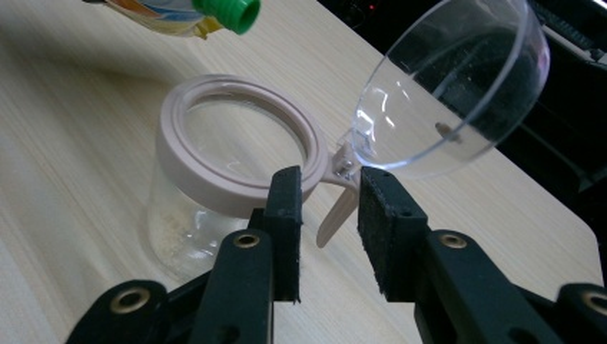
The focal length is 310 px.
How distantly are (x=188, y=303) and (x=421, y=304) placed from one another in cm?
5.3

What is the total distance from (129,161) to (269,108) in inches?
4.42

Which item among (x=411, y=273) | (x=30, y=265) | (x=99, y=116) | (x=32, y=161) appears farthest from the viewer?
(x=99, y=116)

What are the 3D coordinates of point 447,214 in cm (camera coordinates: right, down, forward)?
(15.3, 4.5, 33.0)

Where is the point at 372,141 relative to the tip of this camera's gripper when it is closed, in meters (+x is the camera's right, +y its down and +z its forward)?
(0.024, -0.021, 0.036)

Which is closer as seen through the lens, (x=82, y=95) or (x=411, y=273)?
(x=411, y=273)

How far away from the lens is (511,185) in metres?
0.442

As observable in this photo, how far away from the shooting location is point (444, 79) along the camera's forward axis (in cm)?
14.7

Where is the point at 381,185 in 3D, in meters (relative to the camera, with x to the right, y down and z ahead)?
(0.023, 0.004, 0.090)

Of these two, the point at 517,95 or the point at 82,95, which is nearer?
the point at 517,95

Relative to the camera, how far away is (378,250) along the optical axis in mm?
83

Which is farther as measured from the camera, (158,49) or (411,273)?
(158,49)

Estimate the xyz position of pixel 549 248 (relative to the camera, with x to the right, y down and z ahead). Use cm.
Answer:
(29.8, 9.4, 37.5)

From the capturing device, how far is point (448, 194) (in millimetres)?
357

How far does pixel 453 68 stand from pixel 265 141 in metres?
0.175

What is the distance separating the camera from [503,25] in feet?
0.395

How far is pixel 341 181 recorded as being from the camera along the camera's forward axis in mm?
157

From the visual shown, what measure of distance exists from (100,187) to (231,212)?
118 mm

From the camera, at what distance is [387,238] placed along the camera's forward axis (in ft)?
0.252

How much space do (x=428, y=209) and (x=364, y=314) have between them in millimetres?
150

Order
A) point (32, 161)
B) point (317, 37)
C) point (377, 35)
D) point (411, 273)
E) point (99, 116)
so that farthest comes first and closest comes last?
1. point (377, 35)
2. point (317, 37)
3. point (99, 116)
4. point (32, 161)
5. point (411, 273)

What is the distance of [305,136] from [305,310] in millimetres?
113

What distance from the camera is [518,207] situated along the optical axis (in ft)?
1.346

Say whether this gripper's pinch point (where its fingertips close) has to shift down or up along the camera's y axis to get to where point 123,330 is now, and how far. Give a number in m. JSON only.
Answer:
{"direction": "down", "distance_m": 0.019}

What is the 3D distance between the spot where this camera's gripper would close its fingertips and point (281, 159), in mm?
167

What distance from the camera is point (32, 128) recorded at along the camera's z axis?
7.88 inches

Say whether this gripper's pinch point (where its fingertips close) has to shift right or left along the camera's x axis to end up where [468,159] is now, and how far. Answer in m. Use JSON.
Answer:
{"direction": "right", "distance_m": 0.047}
